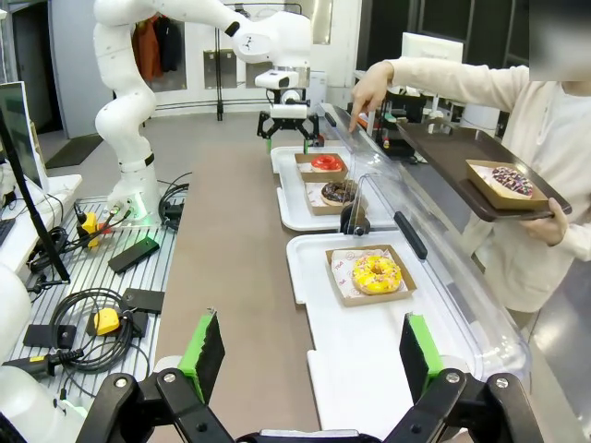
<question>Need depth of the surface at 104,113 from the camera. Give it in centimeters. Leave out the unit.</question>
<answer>78</answer>
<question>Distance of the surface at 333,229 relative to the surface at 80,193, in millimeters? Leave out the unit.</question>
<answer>2719</answer>
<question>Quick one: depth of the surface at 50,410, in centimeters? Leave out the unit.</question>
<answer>33</answer>
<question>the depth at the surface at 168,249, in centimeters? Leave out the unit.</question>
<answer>91</answer>
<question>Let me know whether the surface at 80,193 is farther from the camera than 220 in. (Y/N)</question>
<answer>N.</answer>
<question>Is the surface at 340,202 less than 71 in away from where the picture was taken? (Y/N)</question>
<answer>Y.</answer>
